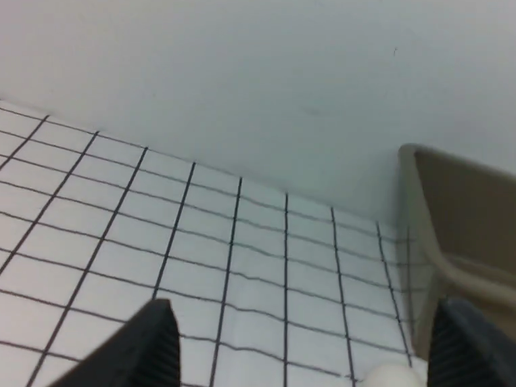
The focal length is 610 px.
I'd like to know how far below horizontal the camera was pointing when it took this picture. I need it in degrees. 28 degrees
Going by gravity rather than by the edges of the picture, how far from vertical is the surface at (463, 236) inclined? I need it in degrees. 8 degrees
